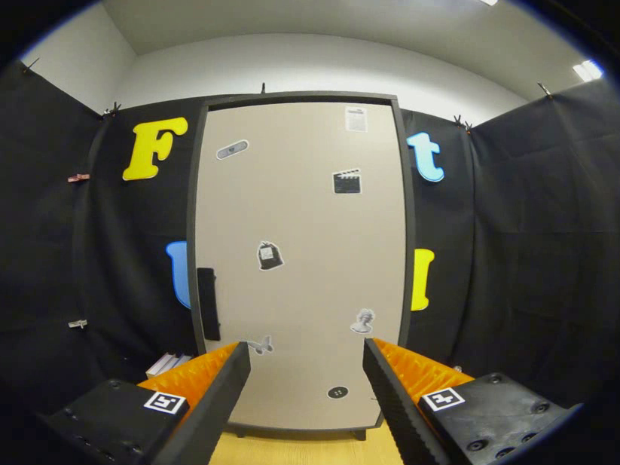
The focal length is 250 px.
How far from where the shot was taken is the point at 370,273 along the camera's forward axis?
1.233 feet

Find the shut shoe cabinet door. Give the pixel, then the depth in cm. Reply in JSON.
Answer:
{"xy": [301, 259], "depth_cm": 38.4}

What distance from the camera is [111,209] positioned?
783 mm

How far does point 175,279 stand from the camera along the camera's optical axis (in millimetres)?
804

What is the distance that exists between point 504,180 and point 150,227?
1.454m

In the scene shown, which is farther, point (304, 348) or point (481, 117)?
point (481, 117)

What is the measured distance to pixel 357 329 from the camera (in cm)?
37.5

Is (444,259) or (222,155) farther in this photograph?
(444,259)

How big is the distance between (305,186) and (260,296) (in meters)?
0.217

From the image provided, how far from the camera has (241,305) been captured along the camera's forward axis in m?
0.387

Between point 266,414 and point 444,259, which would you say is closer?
point 266,414

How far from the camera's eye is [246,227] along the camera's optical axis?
1.284ft

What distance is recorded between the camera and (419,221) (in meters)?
0.930

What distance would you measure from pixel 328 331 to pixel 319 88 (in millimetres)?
1105

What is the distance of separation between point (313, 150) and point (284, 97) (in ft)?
0.472

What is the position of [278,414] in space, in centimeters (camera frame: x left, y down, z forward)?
(6.8, 45.1, 39.0)

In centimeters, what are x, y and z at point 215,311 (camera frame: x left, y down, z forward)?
(16.2, 15.5, 38.3)

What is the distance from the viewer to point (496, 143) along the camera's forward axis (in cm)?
79.3
